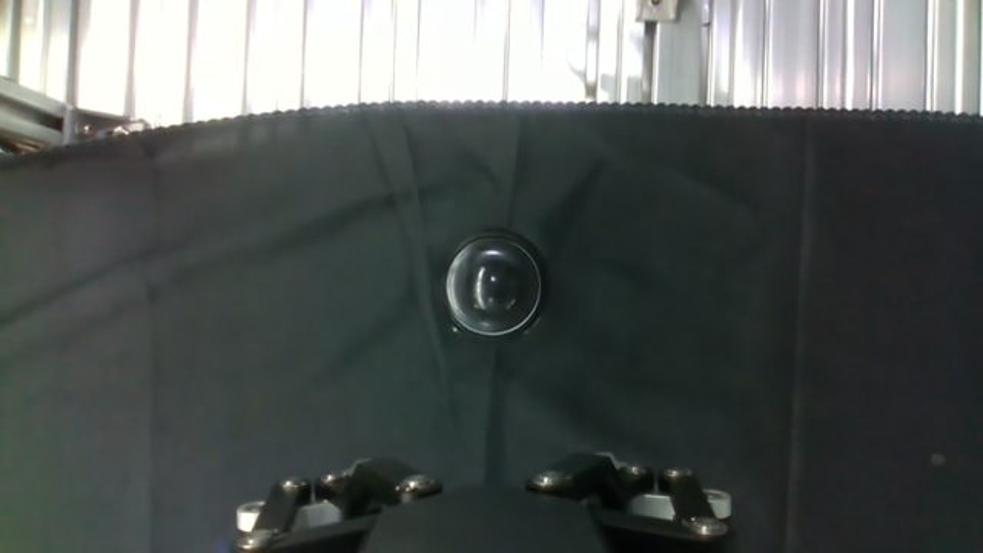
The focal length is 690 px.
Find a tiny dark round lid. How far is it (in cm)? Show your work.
Location: (496, 268)
Endpoints: (494, 234), (494, 335)
Size in the image = 335 − 234 = 101 px
True size ≈ 5.5 cm
Depth = focal length × true size ÷ size in the image = 690 × 5.5 ÷ 101 = 37.6 cm
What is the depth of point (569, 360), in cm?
48.3
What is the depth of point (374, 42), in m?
0.481
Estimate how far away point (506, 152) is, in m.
0.479
